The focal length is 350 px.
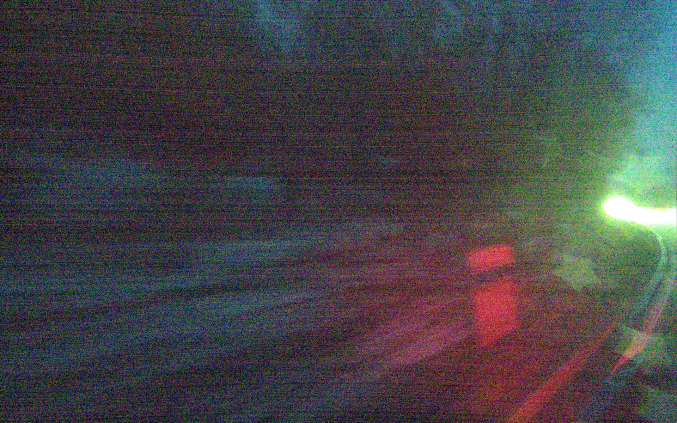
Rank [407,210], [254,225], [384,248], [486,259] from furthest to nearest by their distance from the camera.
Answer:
1. [407,210]
2. [486,259]
3. [384,248]
4. [254,225]

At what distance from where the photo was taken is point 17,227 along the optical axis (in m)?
2.98

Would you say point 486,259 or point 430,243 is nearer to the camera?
point 430,243

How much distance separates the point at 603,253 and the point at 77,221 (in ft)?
36.7

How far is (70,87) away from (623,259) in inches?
502

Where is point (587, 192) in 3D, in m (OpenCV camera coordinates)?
(13.69, -0.79, 18.91)

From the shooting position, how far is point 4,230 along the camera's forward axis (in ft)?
9.79

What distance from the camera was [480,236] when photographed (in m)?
6.25

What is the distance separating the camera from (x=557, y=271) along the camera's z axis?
6.69 meters

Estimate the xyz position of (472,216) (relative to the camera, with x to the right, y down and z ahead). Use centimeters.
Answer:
(289, 19, 730)

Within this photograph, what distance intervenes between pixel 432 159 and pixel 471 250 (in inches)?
99.2

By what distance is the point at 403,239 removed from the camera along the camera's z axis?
5102 mm

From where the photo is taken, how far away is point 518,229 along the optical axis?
7176 millimetres

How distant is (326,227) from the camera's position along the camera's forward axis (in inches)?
185

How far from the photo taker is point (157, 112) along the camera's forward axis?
3767 mm

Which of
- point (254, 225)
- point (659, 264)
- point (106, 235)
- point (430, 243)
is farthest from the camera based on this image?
point (659, 264)

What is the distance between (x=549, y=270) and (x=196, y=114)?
6.72 meters

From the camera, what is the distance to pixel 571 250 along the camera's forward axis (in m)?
8.00

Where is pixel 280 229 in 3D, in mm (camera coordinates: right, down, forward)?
(-662, 264, 4361)

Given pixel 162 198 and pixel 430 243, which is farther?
pixel 430 243

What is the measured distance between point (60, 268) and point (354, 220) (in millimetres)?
3254

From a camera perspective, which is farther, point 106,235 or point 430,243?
point 430,243

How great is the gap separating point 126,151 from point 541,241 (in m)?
7.84
